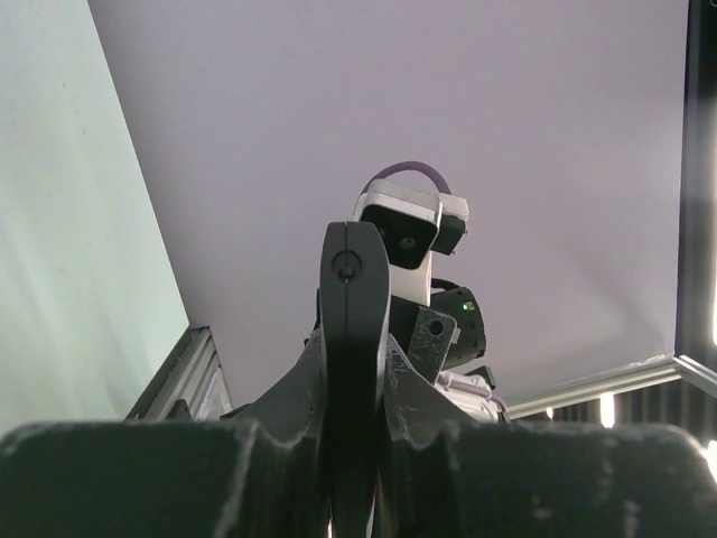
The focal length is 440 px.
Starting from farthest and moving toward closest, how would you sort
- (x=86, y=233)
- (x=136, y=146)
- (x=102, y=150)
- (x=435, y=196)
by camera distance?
(x=136, y=146) > (x=102, y=150) > (x=86, y=233) > (x=435, y=196)

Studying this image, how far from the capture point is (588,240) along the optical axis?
2.703 feet

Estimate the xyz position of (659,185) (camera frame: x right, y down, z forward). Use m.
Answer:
(0.555, -0.163, 0.811)

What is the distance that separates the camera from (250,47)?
0.66m

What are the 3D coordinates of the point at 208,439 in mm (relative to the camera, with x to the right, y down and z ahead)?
(-11, 13, 33)

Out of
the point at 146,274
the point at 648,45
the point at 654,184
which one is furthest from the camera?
the point at 654,184

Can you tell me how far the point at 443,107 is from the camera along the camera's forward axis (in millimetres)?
718

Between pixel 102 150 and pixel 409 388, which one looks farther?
pixel 102 150

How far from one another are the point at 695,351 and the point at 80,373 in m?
1.10

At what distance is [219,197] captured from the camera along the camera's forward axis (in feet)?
2.34

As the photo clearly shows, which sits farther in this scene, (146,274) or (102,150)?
(146,274)

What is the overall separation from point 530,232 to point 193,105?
613mm

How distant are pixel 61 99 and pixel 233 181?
28.4 cm

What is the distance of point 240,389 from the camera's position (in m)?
0.82

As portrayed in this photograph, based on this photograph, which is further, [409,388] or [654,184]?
[654,184]

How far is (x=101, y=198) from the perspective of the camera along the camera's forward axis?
1.606 ft

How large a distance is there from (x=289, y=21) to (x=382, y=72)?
15.8cm

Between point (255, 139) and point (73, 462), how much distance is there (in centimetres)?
71.8

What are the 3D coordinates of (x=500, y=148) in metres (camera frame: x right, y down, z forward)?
(0.237, -0.213, 0.750)

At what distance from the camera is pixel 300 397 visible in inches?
3.66

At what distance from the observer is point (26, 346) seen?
0.33 m

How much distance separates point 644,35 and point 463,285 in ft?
1.70

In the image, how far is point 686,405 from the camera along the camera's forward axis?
2.42 meters
